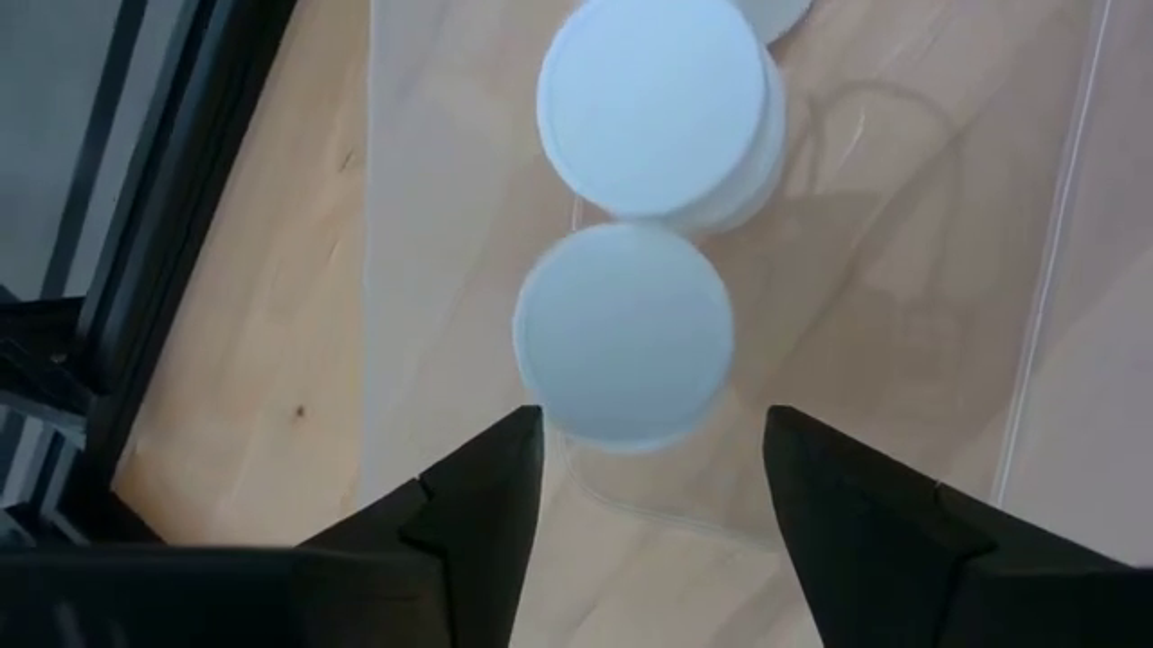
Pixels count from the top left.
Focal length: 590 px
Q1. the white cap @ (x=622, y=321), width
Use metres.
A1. approximately 0.038 m

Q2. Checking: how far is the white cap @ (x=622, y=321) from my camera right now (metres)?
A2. approximately 0.101 m

